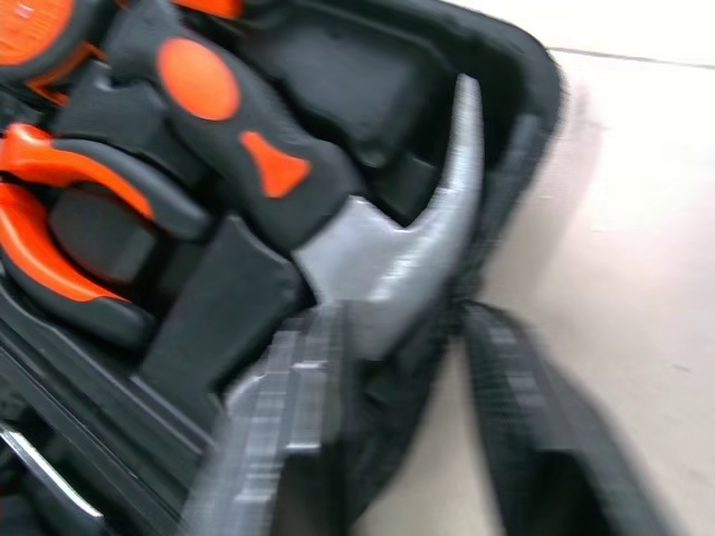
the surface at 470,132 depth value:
4 inches
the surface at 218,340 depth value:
5 inches
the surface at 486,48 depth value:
4 inches
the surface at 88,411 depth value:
5 inches
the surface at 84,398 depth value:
5 inches
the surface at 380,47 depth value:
5 inches
